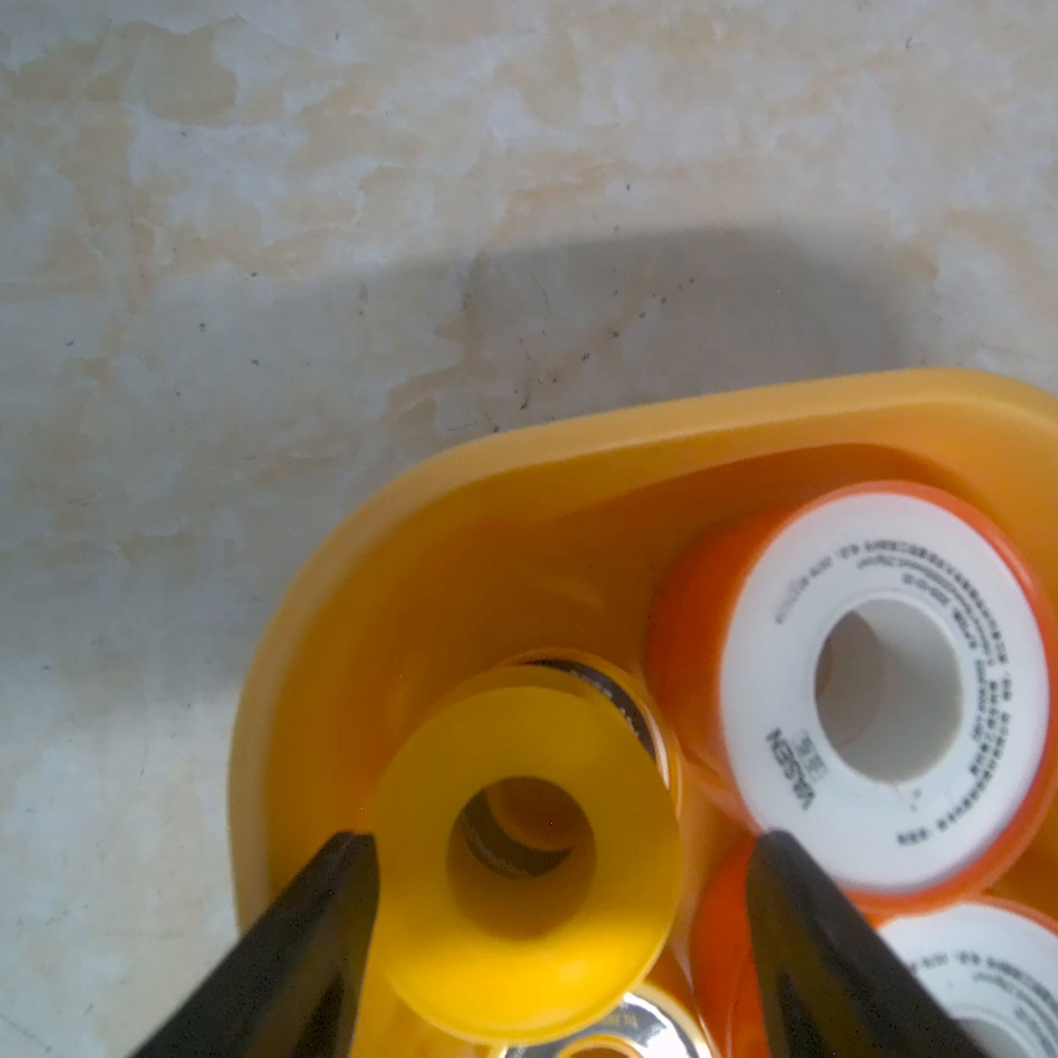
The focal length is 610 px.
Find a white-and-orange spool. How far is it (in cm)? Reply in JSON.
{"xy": [922, 724], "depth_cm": 11.8}
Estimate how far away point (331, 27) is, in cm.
17.0
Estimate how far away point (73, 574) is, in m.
0.151
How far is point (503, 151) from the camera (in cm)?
17.1
